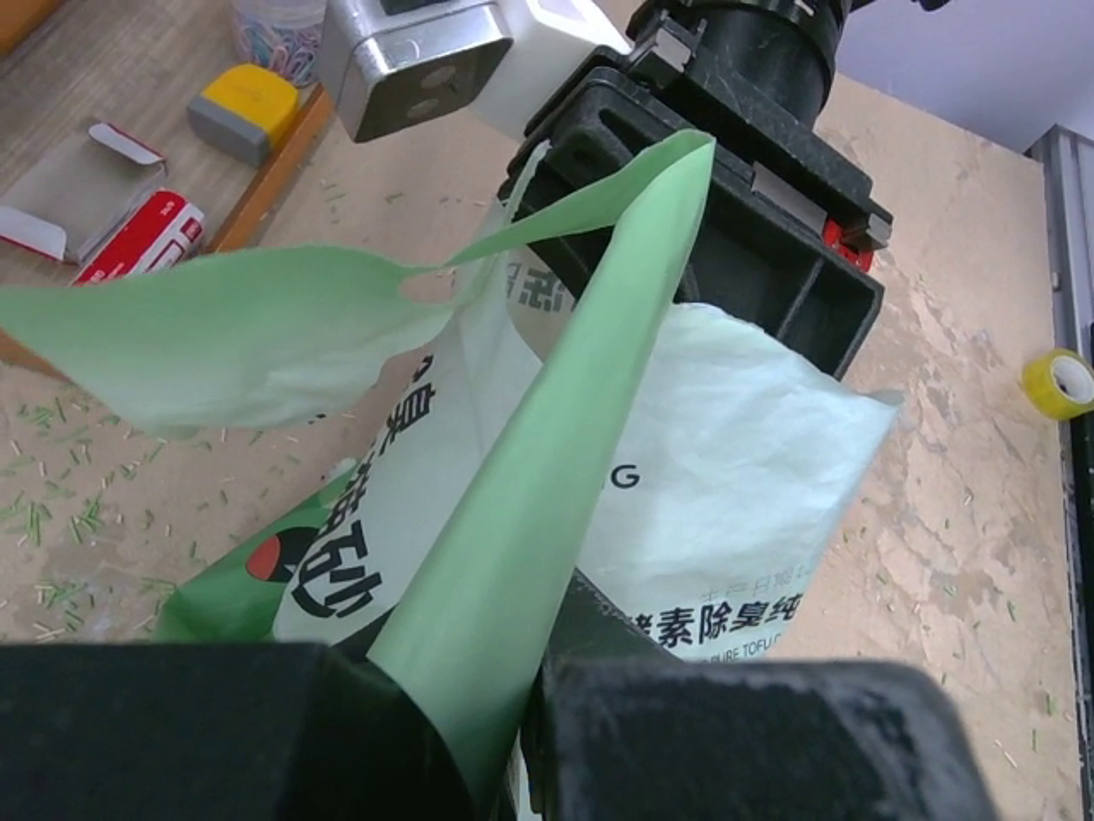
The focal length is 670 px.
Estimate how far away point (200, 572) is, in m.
0.297
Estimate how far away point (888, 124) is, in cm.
53.6
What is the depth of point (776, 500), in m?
0.169
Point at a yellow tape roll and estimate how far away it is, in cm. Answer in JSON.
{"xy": [1057, 380], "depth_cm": 46.8}
